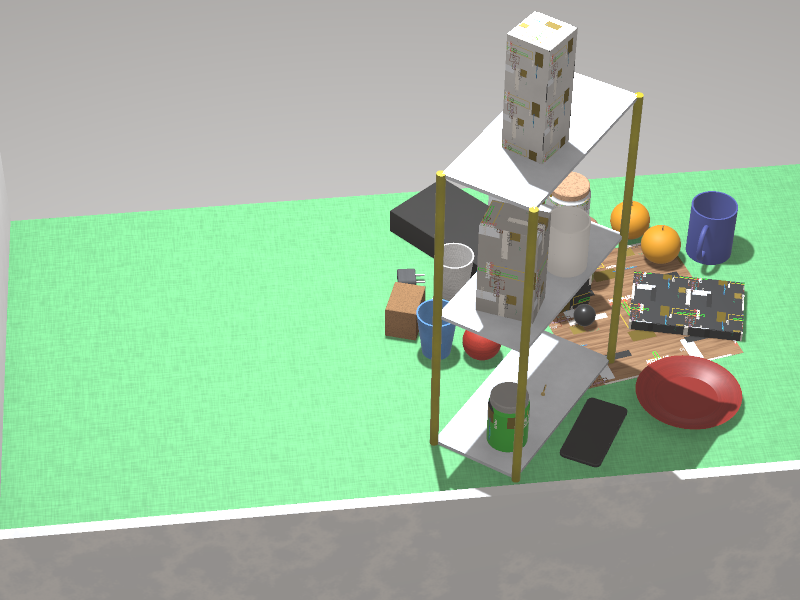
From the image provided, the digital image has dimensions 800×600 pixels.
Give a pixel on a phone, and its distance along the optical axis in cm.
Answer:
[593, 432], 330.6 cm

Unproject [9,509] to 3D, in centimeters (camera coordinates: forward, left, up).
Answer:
(317.7, 63.3, -33.9)

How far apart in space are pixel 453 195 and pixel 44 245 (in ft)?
2.541

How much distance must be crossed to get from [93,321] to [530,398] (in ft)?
2.621

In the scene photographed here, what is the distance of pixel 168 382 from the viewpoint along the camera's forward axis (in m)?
3.401

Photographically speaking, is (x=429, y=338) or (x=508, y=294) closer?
(x=508, y=294)

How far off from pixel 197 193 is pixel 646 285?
176.7 cm

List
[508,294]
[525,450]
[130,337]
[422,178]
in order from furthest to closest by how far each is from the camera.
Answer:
[422,178] → [130,337] → [525,450] → [508,294]

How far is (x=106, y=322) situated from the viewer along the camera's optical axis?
11.536 ft

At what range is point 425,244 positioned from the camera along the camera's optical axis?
3651mm

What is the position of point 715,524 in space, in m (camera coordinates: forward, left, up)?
(3.164, -0.509, -0.362)

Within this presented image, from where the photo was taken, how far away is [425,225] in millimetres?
3648

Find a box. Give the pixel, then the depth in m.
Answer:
(403, 310), 3.451 m

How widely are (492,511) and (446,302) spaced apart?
1.597 feet

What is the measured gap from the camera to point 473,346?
3410 millimetres

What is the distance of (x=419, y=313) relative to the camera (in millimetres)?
3421

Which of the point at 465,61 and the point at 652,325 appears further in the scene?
the point at 465,61

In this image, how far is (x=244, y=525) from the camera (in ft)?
9.928

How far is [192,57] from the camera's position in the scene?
5486 mm
